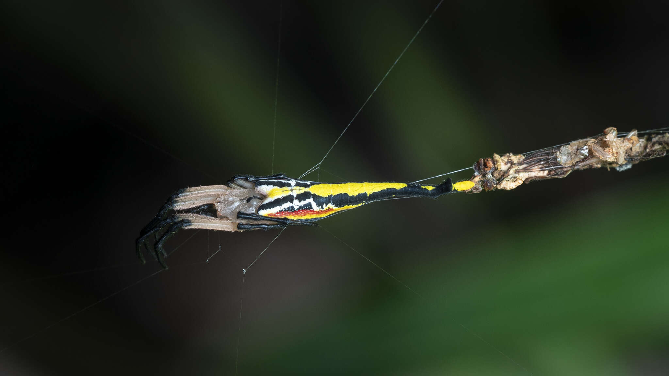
[request] Kindly provide the distance between the spider @ column 270, row 206 and pixel column 393, row 189. (in metres)
[reply] Roughly 0.010 m.
[request] Tell me the distance between the camera and the spider. (in metres)
[reply] Roughly 0.029 m.
[request] Measure pixel column 242, row 287 to pixel column 91, row 172, straight line. (in metres)
[reply] Roughly 0.018 m.
[request] Could you estimate how far pixel column 91, row 172 is from the camera? (in metres)
[reply] Roughly 0.035 m.
[request] Pixel column 229, row 273: more than 0.094 m from the lens or not? Answer yes or no.
[reply] No.
[request] Please report the distance between the lens and pixel column 242, row 287. (in metres)
[reply] Roughly 0.040 m.
[request] What is the distance between the camera and pixel column 393, row 189? (in metres)
[reply] Roughly 0.029 m.
